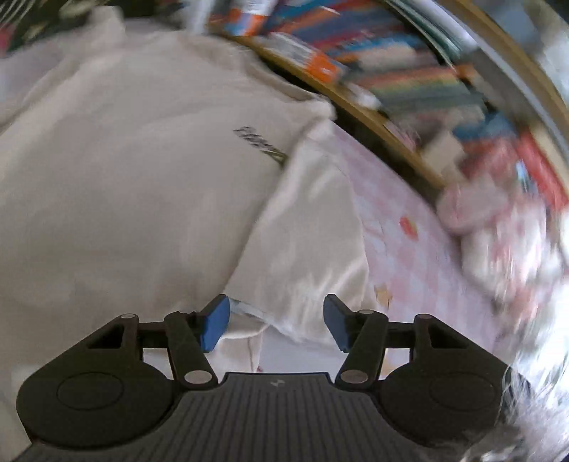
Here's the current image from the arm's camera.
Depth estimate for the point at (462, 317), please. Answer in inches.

It's roughly 11.7 in from the lens.

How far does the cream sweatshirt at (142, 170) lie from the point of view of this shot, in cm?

That's 22.4 cm.

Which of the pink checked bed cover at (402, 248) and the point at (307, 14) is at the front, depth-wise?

The pink checked bed cover at (402, 248) is nearer the lens.

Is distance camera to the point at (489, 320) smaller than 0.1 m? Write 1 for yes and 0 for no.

0

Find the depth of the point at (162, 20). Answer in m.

Approximately 0.480 m.

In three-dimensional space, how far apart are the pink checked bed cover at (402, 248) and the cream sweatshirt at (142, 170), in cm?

Somewhere around 31.0 cm.

